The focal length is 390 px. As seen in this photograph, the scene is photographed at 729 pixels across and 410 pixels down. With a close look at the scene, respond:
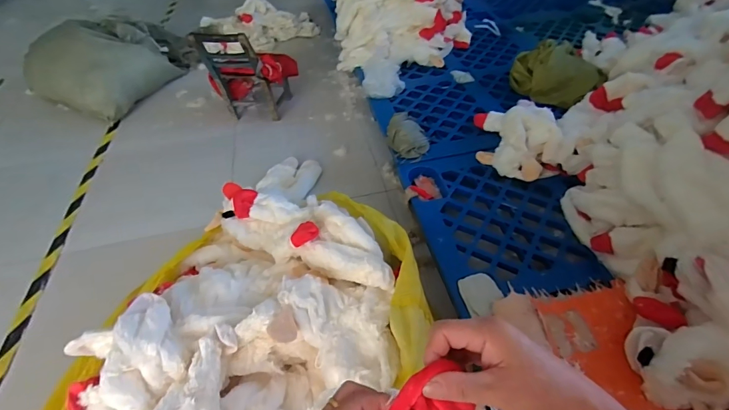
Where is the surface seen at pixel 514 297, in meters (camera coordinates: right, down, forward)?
(0.364, 0.224, 0.936)

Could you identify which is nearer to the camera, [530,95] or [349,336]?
[349,336]

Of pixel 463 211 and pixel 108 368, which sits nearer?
pixel 108 368

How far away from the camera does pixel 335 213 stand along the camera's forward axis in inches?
41.80

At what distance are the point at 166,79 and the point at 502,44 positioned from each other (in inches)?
78.13

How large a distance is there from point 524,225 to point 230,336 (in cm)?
87.3

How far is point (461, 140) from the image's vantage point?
5.084ft

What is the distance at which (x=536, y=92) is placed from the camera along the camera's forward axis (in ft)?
5.510

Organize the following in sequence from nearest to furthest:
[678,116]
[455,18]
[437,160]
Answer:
[678,116], [437,160], [455,18]

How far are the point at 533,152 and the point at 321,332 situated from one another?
960mm

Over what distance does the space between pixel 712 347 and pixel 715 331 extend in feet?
0.103

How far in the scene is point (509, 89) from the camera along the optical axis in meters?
1.797

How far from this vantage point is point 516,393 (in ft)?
0.972

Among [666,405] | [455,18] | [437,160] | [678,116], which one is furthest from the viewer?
[455,18]

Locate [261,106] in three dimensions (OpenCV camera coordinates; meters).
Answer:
(-0.532, -0.517, 2.089)

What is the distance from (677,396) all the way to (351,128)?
1.537 m

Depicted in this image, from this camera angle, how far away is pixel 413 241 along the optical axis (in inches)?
52.54

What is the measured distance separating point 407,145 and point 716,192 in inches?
35.64

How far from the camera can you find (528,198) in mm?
1299

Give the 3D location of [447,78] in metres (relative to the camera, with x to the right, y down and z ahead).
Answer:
(0.416, -0.630, 1.942)

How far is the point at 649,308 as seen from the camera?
33.29 inches

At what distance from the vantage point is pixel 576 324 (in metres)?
0.929

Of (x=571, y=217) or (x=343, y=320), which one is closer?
(x=343, y=320)
